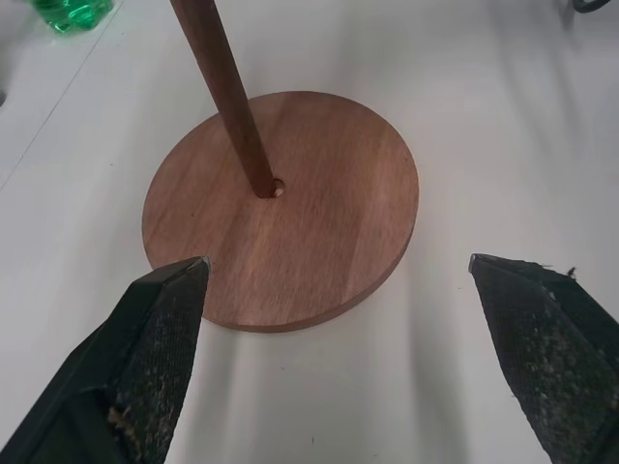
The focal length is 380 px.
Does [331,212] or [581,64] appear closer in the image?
[331,212]

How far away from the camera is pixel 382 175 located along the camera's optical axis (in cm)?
19.0

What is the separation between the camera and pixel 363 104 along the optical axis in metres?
0.216

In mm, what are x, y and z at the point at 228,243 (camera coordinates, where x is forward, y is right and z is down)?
(184, -39, 4)

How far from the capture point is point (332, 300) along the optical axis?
6.39 inches

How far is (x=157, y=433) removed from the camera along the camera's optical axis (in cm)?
6.9

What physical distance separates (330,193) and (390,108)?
0.250 feet

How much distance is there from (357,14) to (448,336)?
0.777 ft

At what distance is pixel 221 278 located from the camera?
0.175m

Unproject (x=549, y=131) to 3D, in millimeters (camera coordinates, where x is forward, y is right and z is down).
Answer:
(201, 127, -54)

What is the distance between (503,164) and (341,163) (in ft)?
0.271

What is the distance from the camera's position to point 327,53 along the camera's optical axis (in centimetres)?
26.2

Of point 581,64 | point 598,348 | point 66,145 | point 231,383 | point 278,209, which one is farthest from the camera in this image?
point 66,145

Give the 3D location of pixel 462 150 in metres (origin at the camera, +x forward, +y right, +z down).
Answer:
(0.204, 0.082, -0.045)

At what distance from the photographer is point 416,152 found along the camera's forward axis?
0.208m

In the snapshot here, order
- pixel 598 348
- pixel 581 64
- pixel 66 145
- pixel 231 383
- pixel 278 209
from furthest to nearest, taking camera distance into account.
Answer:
pixel 66 145 → pixel 581 64 → pixel 278 209 → pixel 231 383 → pixel 598 348

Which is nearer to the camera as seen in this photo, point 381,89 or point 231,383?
point 231,383

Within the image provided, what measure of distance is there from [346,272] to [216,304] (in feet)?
0.194

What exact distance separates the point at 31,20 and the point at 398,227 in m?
0.421

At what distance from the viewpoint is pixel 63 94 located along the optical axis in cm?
29.4

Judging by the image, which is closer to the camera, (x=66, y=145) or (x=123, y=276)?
(x=123, y=276)

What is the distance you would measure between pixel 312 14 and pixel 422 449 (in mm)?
288

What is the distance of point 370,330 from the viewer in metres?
0.165
